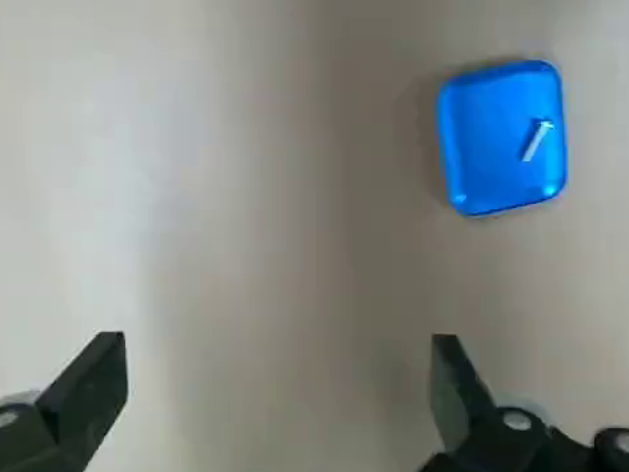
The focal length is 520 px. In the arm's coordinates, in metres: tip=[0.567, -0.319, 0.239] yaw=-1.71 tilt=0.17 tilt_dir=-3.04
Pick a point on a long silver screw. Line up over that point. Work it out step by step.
Long silver screw: pixel (533, 142)
Spot straight below the gripper: (289, 147)
Gap right in the picture ≈ 0.173 m
Gap up in the picture ≈ 0.009 m
Picture right, in the arm's axes = (cos(yaw), sin(yaw)) = (cos(-1.71), sin(-1.71)) = (-0.139, -0.990)
Picture up, in the arm's axes = (-sin(yaw), cos(yaw)) = (0.990, -0.139)
Move = gap right · picture right + gap up · picture up = 0.173 · (-0.139, -0.990) + 0.009 · (0.990, -0.139) = (-0.015, -0.173) m
New position = tip + move = (0.567, -0.319) + (-0.015, -0.173) = (0.552, -0.492) m
Length of the move = √((-0.015)² + (-0.173)²) = 0.174 m
Lined up before the move (within 0.02 m)? 0.174 ≥ 0.02, so no
